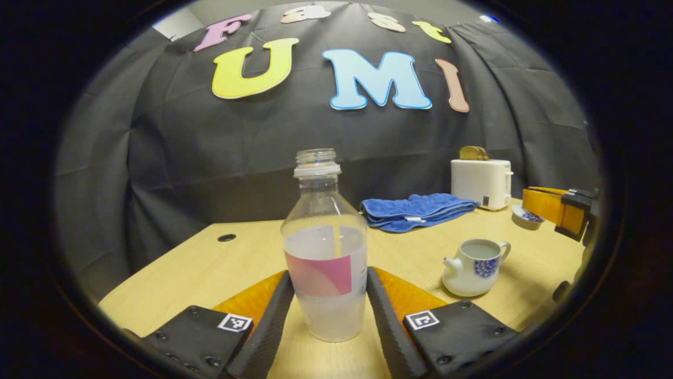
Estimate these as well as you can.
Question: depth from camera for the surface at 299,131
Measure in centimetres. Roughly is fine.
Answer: It's about 52 centimetres away.

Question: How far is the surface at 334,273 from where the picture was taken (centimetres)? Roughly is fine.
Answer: It's roughly 10 centimetres from the lens.

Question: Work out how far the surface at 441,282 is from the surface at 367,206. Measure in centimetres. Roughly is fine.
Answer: Best guess: 33 centimetres.

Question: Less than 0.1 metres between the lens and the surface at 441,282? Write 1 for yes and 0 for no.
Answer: 0

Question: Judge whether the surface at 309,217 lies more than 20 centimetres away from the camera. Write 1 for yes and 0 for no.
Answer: 0

